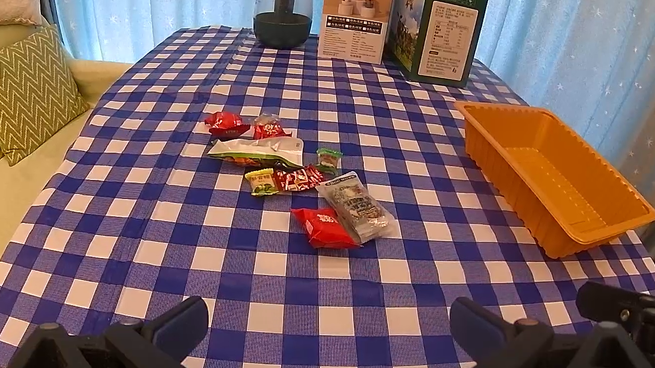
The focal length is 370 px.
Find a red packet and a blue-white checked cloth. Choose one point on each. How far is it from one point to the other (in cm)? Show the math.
Red packet: at (324, 230), depth ~ 32.9 cm
Blue-white checked cloth: at (141, 224), depth ~ 33.7 cm
Gap across the image ~ 18.2 cm
Depth gap = 33.7 - 32.9 = 0.8 cm
Total distance = sqrt(gap across the image**2 + depth gap**2) = sqrt(18.2**2 + 0.8**2) = 18.2 cm
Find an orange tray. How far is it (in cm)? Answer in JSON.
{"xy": [573, 201], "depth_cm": 45.8}
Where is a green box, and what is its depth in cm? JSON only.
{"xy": [437, 17], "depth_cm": 58.9}
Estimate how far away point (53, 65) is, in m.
0.940
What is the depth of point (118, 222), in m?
0.332
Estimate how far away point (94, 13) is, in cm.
104.7
